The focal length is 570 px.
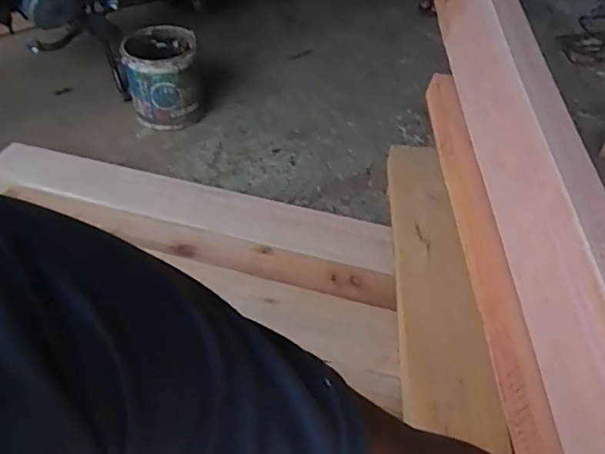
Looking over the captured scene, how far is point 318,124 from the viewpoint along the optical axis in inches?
56.90

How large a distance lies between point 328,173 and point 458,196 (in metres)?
0.525

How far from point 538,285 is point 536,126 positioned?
21.2cm

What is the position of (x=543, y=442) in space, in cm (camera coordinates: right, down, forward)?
(25.2, 22.5, 59.5)

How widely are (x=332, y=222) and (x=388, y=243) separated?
11.5 cm

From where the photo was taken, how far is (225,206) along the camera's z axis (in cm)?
112.9

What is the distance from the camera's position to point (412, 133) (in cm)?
146.8

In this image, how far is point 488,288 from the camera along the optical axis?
0.729 meters

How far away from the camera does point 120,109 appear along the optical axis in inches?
55.35

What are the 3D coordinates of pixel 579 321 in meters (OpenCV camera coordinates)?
(0.284, 0.096, 0.584)

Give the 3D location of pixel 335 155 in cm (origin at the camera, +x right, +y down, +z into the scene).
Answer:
(8.1, -17.7, 140.5)

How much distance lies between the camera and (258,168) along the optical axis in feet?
4.275

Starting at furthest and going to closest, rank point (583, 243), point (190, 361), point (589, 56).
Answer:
point (589, 56) → point (583, 243) → point (190, 361)

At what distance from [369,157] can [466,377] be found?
76.5cm

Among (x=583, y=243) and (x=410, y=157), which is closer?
(x=583, y=243)

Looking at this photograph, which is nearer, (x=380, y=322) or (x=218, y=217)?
(x=380, y=322)

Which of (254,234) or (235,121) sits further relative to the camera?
(235,121)

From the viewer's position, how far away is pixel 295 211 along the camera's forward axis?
1128 mm

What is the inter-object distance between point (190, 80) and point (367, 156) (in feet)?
1.516

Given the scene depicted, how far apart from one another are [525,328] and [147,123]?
3.360ft

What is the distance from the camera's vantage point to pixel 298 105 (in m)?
1.489

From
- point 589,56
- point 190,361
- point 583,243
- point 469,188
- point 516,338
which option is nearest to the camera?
point 190,361

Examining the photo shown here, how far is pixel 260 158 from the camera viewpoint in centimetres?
132.8
